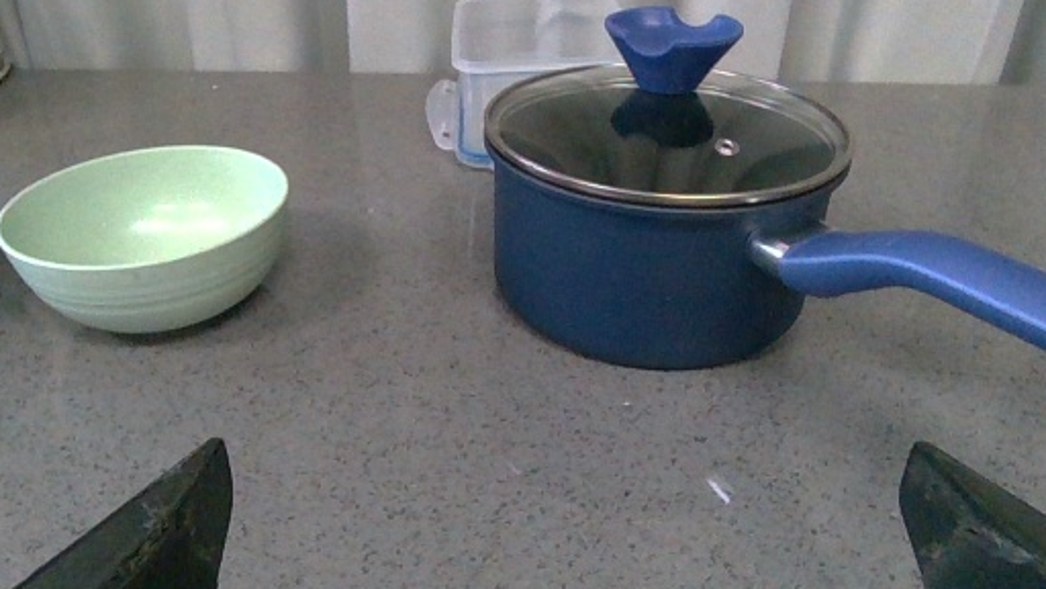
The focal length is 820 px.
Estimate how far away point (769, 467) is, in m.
0.309
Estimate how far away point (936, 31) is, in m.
0.701
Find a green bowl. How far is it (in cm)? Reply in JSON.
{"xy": [137, 240], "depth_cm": 42.8}
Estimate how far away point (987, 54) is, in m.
0.713
